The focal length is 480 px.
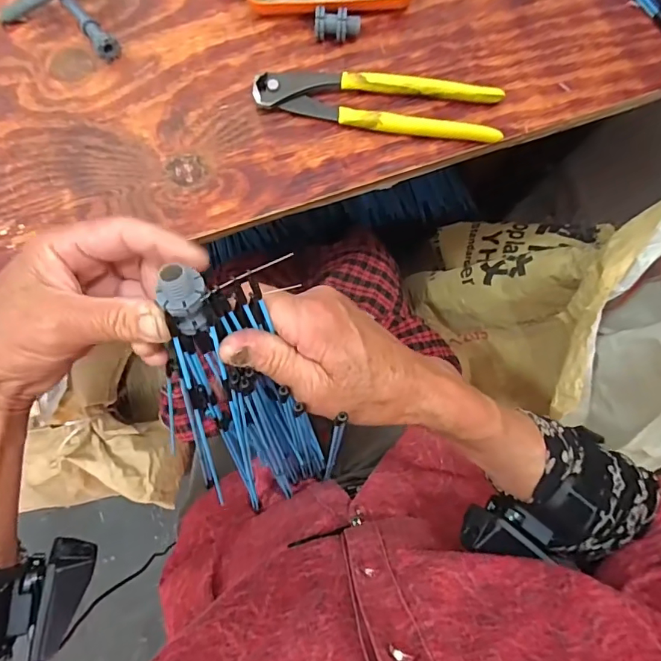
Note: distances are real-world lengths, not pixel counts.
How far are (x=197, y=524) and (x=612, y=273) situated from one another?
19.63 inches

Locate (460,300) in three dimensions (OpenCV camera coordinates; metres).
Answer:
(0.213, -0.050, 0.784)

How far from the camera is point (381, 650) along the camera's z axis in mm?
216

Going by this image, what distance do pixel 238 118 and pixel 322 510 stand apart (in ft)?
1.17

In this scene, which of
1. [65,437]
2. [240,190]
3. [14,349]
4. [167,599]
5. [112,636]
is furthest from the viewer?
[112,636]

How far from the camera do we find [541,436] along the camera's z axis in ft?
1.00

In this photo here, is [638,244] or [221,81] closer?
[221,81]

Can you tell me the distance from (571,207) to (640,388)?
58.3cm

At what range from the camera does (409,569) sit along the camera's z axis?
288mm

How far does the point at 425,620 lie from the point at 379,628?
2.4 centimetres

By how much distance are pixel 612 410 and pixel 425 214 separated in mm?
513

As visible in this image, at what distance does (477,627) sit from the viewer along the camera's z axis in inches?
9.21

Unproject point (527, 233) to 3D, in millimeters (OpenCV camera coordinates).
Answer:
(338, -167, 823)

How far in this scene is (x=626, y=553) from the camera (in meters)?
0.30

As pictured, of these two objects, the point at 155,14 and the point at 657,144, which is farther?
the point at 657,144

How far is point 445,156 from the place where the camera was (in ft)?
1.32

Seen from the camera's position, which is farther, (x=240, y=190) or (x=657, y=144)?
(x=657, y=144)

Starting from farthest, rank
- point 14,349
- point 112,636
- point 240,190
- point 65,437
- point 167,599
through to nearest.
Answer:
point 112,636 > point 65,437 > point 167,599 > point 240,190 > point 14,349

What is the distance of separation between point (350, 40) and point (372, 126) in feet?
0.30

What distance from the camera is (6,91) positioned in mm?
409

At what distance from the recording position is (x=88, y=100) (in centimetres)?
40.7

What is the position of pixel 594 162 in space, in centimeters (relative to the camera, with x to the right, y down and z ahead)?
(54.0, -34.4, 98.0)

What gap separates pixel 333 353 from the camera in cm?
25.8
